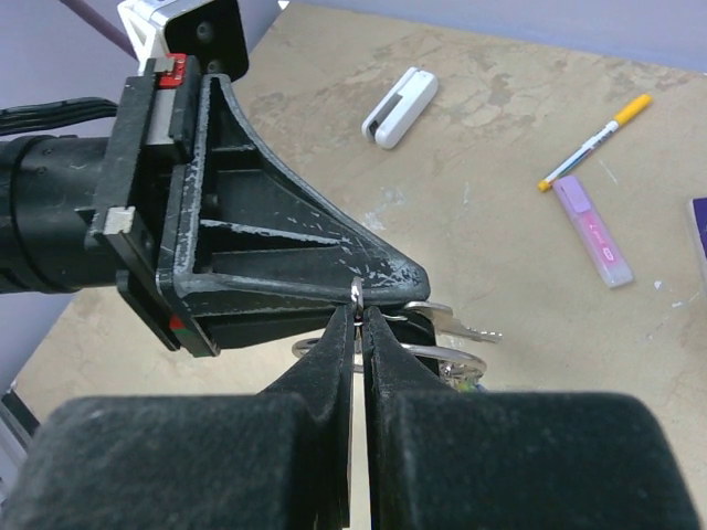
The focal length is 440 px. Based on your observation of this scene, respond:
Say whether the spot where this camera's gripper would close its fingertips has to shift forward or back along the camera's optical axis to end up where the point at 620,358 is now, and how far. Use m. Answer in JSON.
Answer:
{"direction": "forward", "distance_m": 0.214}

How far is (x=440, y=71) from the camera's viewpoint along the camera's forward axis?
53.8cm

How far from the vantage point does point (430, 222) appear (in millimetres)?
467

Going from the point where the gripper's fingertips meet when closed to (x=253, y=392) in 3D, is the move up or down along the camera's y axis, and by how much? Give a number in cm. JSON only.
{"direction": "down", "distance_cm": 11.4}

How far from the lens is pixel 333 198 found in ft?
1.708

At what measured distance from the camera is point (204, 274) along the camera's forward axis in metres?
0.126

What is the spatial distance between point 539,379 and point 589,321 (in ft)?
0.222

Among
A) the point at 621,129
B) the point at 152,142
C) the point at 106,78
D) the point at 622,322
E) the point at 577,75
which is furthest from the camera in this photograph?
the point at 106,78

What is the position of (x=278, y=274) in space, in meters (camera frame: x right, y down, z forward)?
(-0.027, 0.001, 0.145)

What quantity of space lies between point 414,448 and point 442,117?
525 millimetres

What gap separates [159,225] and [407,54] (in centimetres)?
52.2

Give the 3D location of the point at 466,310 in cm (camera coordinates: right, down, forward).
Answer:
(10.2, 3.9, 42.0)

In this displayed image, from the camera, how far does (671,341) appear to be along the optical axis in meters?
0.356

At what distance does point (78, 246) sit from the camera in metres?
0.145

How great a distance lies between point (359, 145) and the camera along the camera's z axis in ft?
1.762

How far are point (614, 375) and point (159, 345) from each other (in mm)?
486

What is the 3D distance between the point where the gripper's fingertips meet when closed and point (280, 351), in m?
0.338

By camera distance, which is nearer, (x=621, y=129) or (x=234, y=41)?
(x=234, y=41)

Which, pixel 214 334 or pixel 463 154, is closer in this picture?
pixel 214 334

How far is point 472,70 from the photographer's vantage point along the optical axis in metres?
0.523

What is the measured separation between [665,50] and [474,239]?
0.276 m

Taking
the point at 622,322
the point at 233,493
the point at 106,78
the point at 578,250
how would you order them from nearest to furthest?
the point at 233,493 < the point at 622,322 < the point at 578,250 < the point at 106,78

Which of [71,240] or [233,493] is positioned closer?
[233,493]

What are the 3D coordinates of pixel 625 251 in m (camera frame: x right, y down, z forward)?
(0.242, -0.018, 0.392)

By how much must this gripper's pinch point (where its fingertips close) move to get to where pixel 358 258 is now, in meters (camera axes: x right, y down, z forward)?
(0.000, -0.020, 0.002)

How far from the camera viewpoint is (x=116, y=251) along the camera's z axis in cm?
11.7
